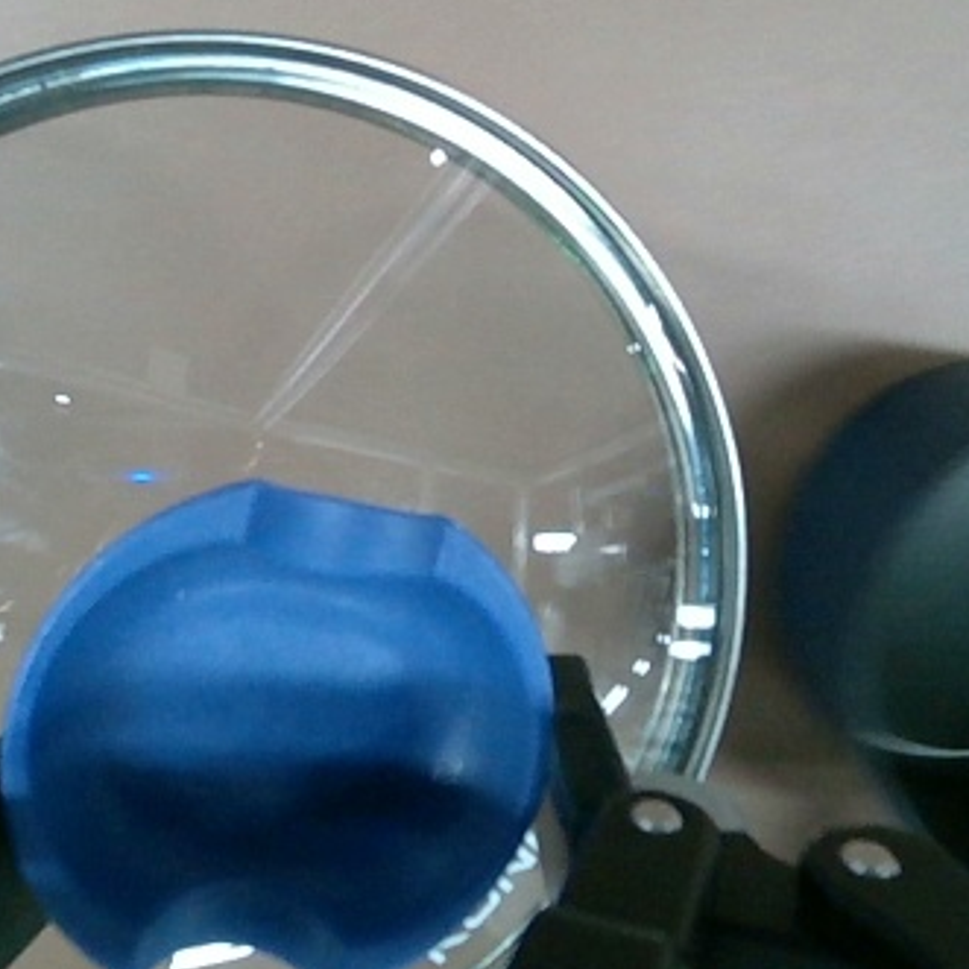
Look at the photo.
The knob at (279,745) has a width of 6 centimetres.
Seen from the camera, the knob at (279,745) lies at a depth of 13 centimetres.
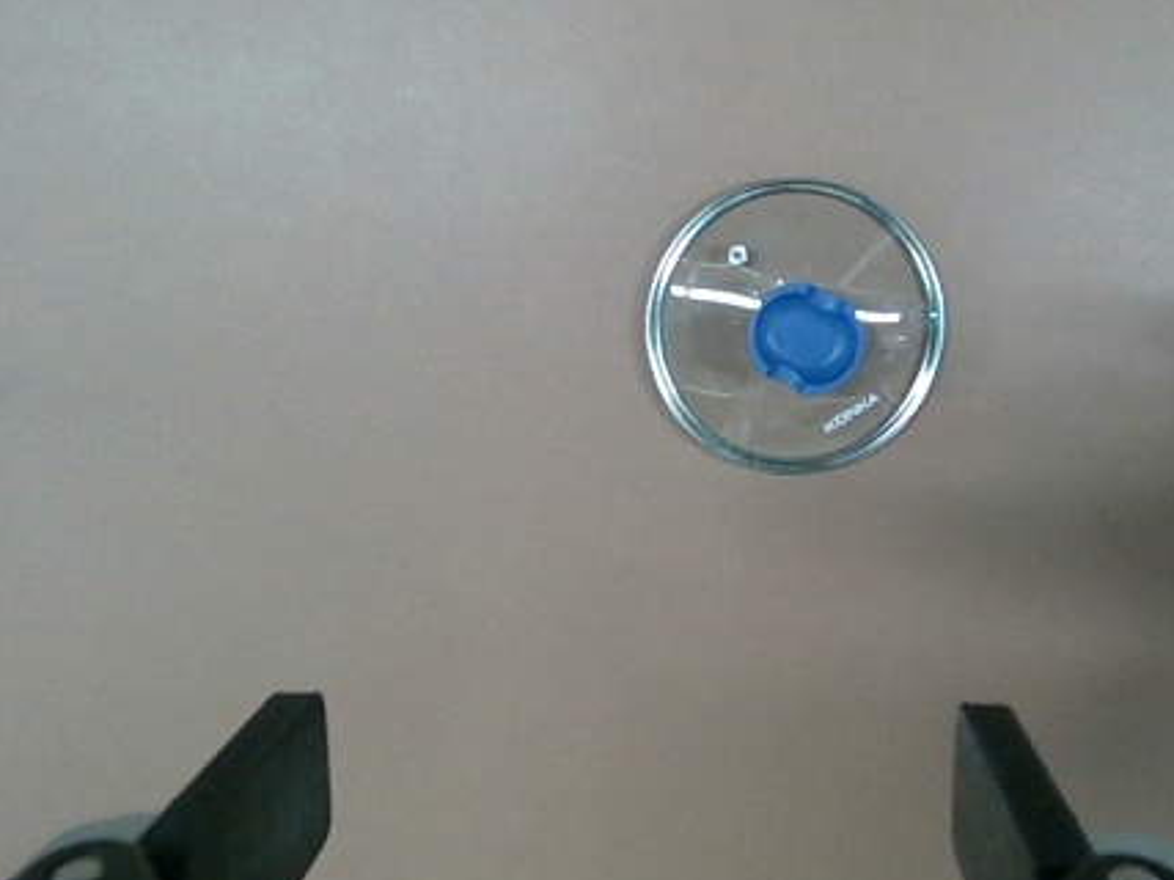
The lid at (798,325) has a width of 17 centimetres.
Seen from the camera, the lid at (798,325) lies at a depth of 58 centimetres.
